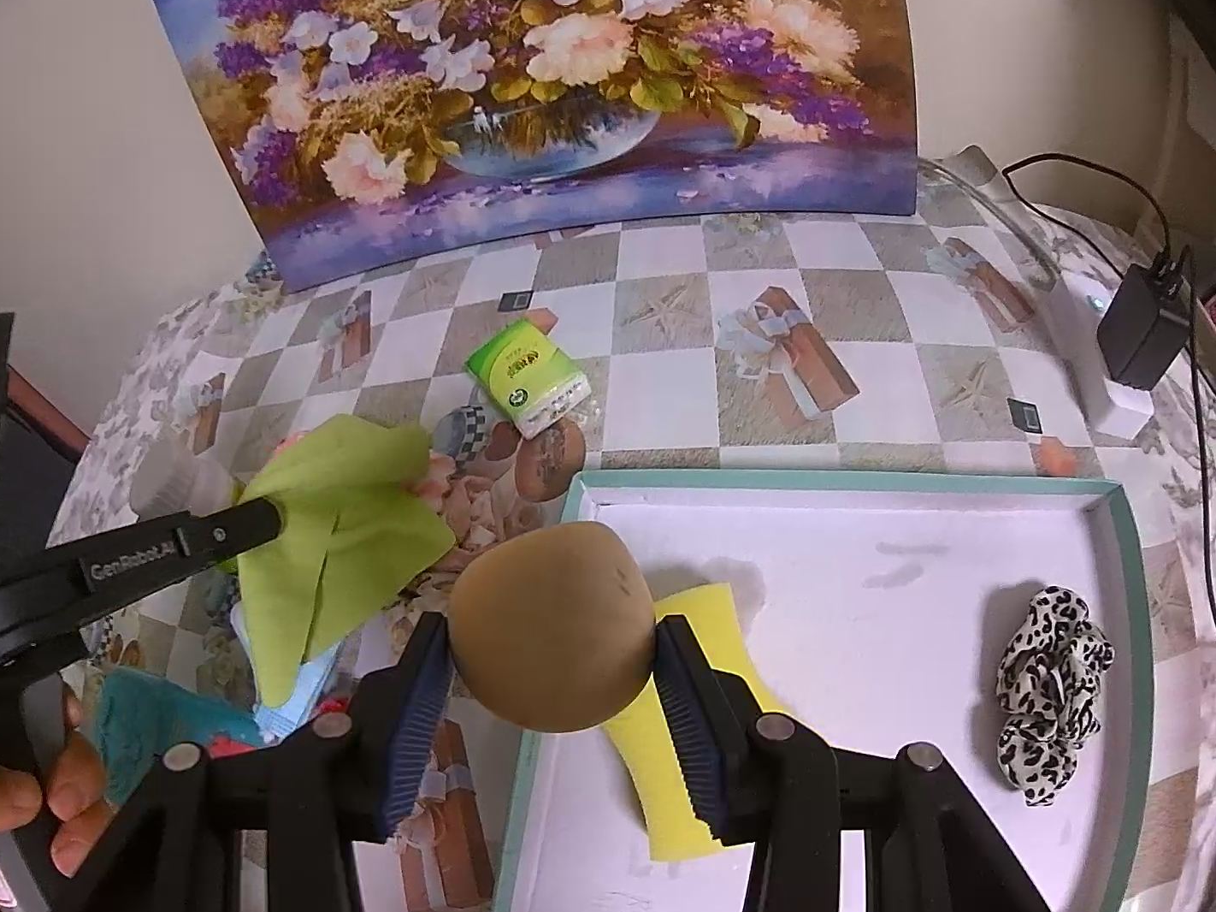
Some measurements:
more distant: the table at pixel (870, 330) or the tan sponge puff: table
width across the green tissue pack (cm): 4.7
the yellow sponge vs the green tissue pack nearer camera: yellow sponge
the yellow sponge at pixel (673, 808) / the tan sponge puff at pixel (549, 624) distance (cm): 10.6
